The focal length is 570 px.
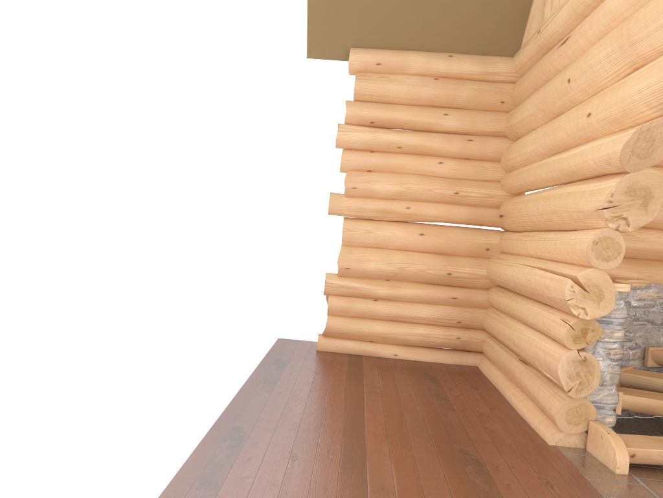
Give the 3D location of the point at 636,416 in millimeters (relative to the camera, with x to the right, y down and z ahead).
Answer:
(3365, 1845, 6329)

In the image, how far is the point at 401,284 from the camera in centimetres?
828

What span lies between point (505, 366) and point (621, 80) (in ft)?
12.0

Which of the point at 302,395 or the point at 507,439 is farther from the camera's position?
the point at 302,395

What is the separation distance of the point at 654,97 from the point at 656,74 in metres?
0.16

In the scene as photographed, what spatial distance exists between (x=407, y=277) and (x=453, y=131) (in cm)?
216

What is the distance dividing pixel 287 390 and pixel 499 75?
17.1ft

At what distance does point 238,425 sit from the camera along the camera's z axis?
5.01m

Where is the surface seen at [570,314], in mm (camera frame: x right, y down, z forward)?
(2232, 615, 5370)

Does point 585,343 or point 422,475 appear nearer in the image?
point 422,475

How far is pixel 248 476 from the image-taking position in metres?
4.02

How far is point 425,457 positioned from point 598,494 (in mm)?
1283

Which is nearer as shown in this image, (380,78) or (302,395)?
(302,395)

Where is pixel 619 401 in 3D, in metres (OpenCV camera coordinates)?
(2.66, 1.41, 5.29)

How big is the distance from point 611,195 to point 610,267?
68cm

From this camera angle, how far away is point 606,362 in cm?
520

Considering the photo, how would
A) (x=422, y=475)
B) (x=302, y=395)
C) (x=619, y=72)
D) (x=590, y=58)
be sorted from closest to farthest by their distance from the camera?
(x=422, y=475)
(x=619, y=72)
(x=590, y=58)
(x=302, y=395)

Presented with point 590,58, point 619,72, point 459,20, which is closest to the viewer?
point 619,72

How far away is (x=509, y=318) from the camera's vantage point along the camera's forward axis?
23.7 ft

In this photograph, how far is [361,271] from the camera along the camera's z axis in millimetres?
8224

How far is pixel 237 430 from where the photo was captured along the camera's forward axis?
16.1 ft

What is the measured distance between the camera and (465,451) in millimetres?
4850

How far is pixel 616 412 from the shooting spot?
209 inches
